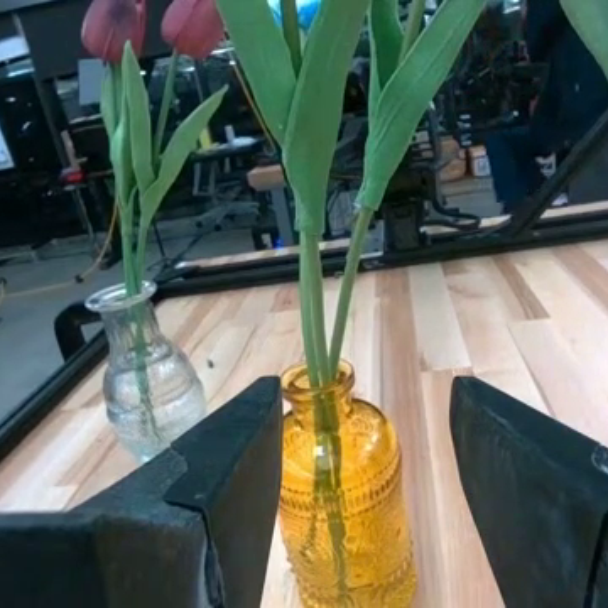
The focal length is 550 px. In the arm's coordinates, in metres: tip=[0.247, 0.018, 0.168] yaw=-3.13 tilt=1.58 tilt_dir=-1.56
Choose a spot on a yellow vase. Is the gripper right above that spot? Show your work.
Yellow vase: pixel (347, 537)
Spot straight below the gripper: below the image
Offset right in the image: about -0.017 m
Offset up in the image: about 0.095 m
Image right, in the arm's axes = (cos(yaw), sin(yaw)) = (cos(-3.13), sin(-3.13)) = (-1.000, -0.012)
Image up, in the arm's axes = (-sin(yaw), cos(yaw)) = (0.012, -1.000)
Move = offset right * image right + offset up * image up = -0.017 * (-1.000, -0.012) + 0.095 * (0.012, -1.000) = (0.018, -0.095) m
Target = tip + move = (0.247, 0.018) + (0.018, -0.095) = (0.265, -0.077) m
Length of the move = sqrt(0.018^2 + (-0.095)^2) = 0.097 m
Lined up (within 0.02 m)? 0.097 >= 0.02, so no
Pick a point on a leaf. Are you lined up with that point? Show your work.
Leaf: pixel (409, 90)
Spot straight below the gripper: below the image
Offset right in the image: about 0.029 m
Offset up in the image: about 0.094 m
Image right, in the arm's axes = (cos(yaw), sin(yaw)) = (cos(-3.13), sin(-3.13)) = (-1.000, -0.012)
Image up, in the arm's axes = (-sin(yaw), cos(yaw)) = (0.012, -1.000)
Move = offset right * image right + offset up * image up = 0.029 * (-1.000, -0.012) + 0.094 * (0.012, -1.000) = (-0.028, -0.094) m
Target = tip + move = (0.247, 0.018) + (-0.028, -0.094) = (0.219, -0.076) m
Length of the move = sqrt((-0.028)^2 + (-0.094)^2) = 0.098 m
Lined up (within 0.02 m)? 0.098 >= 0.02, so no
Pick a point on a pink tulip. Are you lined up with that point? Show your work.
Pink tulip: pixel (105, 32)
Spot straight below the gripper: below the image
Offset right in the image: about -0.124 m
Offset up in the image: about 0.279 m
Image right, in the arm's axes = (cos(yaw), sin(yaw)) = (cos(-3.13), sin(-3.13)) = (-1.000, -0.012)
Image up, in the arm's axes = (-sin(yaw), cos(yaw)) = (0.012, -1.000)
Move = offset right * image right + offset up * image up = -0.124 * (-1.000, -0.012) + 0.279 * (0.012, -1.000) = (0.127, -0.278) m
Target = tip + move = (0.247, 0.018) + (0.127, -0.278) = (0.374, -0.260) m
Length of the move = sqrt(0.127^2 + (-0.278)^2) = 0.306 m
Lined up (within 0.02 m)? 0.306 >= 0.02, so no
